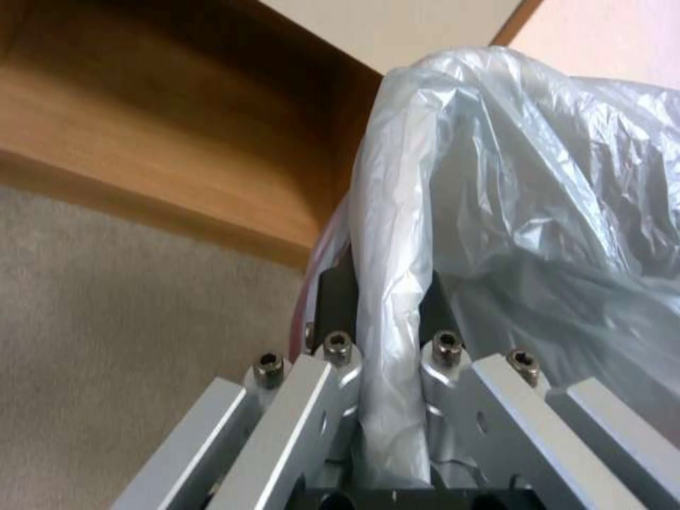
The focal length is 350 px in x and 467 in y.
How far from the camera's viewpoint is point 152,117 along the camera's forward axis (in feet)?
1.32

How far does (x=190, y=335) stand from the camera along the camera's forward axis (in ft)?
1.33

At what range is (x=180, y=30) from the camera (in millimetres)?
472

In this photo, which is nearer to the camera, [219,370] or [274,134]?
[219,370]

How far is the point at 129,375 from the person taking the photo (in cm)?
36.2

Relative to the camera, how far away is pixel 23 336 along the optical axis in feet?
1.08

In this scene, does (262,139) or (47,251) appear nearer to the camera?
(47,251)

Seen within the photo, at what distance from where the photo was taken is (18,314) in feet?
1.10

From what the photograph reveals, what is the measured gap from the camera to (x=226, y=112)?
0.46 meters

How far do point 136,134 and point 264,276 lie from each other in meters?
0.20

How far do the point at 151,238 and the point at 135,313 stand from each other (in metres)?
0.07

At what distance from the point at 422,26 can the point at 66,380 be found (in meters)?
0.40

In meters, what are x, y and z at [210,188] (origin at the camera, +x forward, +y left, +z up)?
(0.407, 0.154, 0.059)

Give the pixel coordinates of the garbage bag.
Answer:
[397, 233]

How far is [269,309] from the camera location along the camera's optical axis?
466 mm

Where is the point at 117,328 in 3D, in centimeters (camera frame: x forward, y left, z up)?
(37.2, 24.1, -6.0)

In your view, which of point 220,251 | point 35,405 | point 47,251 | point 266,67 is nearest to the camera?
point 35,405

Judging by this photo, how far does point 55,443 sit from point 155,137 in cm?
25.0
